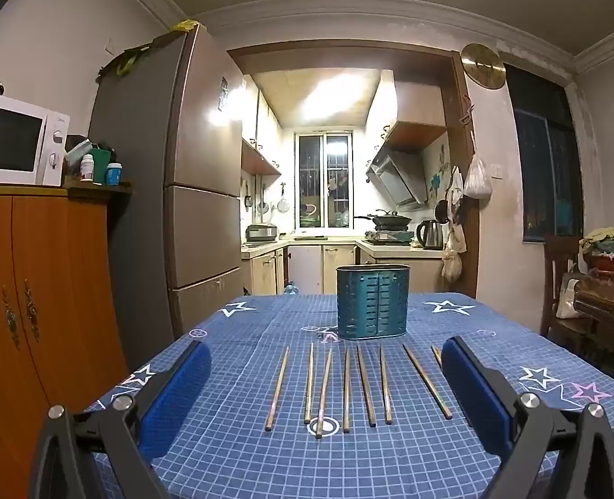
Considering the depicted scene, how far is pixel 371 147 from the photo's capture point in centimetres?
292.8

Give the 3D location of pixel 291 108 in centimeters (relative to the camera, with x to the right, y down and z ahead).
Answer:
(-20.1, -163.9, 294.7)

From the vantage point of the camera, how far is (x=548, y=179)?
1.382m

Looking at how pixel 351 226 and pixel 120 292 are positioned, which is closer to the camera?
pixel 120 292

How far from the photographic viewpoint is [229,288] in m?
1.230

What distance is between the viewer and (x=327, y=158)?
370.4 centimetres

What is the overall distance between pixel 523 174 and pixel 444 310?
4.672 feet

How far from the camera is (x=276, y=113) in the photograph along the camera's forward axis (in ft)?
10.092

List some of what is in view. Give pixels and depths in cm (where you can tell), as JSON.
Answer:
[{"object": "teal perforated utensil holder", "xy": [373, 302], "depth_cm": 52.1}, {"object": "wooden cabinet", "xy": [31, 304]}, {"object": "microwave", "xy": [12, 139]}, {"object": "blue checked tablecloth", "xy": [325, 477], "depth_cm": 18.8}, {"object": "fridge", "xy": [189, 191], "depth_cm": 92.1}]

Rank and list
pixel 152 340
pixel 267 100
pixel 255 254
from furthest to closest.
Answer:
pixel 267 100 > pixel 255 254 > pixel 152 340

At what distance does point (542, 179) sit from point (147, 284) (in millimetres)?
2348

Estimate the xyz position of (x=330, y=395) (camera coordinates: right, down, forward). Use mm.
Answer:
(29, 193, 333)

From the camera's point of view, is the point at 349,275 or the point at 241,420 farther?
the point at 349,275

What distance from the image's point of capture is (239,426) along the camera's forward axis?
0.267m

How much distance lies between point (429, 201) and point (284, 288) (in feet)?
5.485

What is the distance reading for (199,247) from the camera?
0.998m

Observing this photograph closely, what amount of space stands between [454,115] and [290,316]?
5.292 ft

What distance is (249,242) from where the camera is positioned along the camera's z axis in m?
3.318
